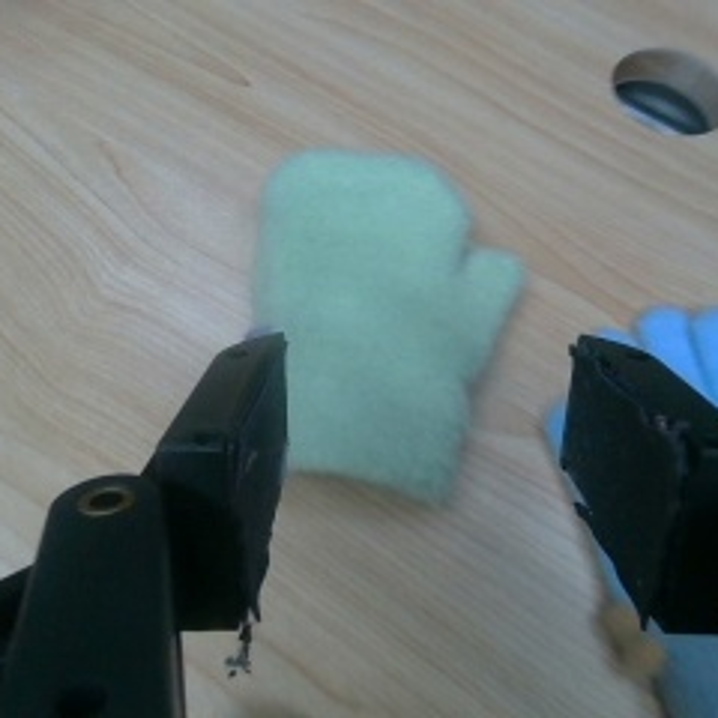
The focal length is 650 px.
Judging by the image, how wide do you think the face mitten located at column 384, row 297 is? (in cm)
About 7.5 centimetres.
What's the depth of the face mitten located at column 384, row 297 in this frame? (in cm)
About 19.8 centimetres.
